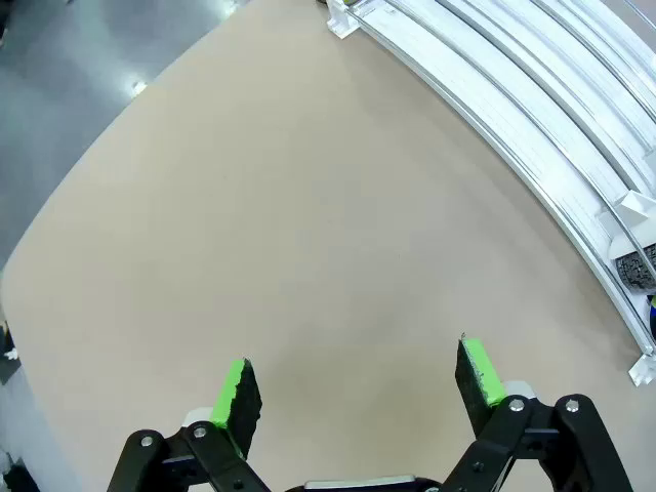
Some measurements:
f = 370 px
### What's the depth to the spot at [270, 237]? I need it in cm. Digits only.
26.2

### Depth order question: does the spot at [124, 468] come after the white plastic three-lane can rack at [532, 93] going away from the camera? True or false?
false

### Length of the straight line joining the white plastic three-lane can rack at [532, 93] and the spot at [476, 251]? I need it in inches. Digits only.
5.1

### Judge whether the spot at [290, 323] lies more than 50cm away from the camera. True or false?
false

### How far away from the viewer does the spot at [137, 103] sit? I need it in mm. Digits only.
304

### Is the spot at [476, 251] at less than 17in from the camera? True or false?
true

